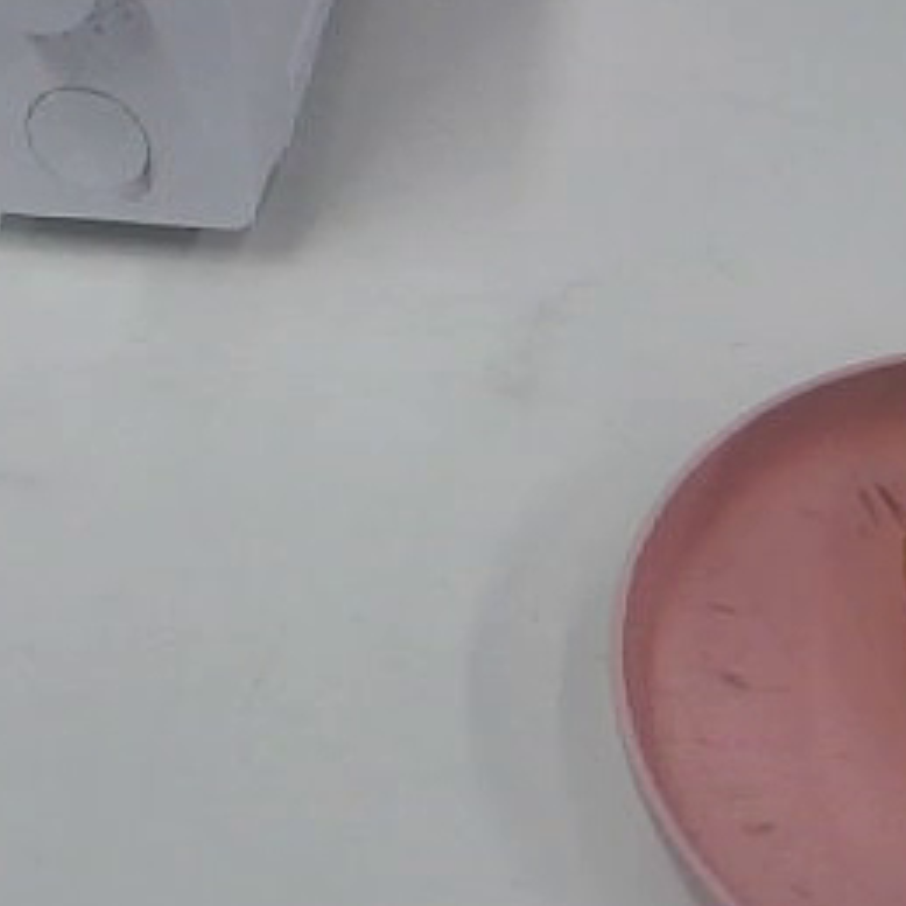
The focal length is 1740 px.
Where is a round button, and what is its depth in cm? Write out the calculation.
Location: (85, 134)
Opposite edges: (29, 139), (148, 139)
Size in pixels = 148 − 29 = 119 px
Actual size ≈ 3.5 cm
Distance = focal length × actual size / size in pixels = 1740 × 3.5 / 119 = 51.2 cm
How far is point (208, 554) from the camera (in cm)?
46.4
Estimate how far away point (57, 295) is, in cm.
52.6
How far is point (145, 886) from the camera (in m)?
0.402
